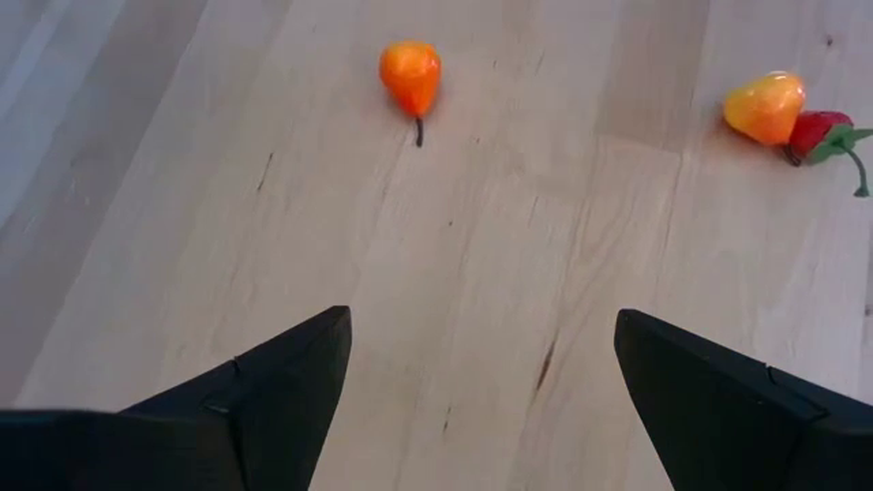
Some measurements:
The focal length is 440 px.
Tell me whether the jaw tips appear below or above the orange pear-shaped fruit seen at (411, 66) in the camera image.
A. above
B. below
B
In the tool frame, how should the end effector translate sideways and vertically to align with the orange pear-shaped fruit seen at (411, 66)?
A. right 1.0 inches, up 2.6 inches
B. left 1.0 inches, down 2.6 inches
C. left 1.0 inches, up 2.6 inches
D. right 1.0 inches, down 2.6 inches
C
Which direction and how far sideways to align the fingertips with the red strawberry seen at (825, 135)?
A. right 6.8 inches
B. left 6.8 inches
A
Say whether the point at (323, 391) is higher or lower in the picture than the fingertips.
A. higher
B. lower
B
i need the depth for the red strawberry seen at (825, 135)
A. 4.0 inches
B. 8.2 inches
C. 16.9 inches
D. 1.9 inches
B
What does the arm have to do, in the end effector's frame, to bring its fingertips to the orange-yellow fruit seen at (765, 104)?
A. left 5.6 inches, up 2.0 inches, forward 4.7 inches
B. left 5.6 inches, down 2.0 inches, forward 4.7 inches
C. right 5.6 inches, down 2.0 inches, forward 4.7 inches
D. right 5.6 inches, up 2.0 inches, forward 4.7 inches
D
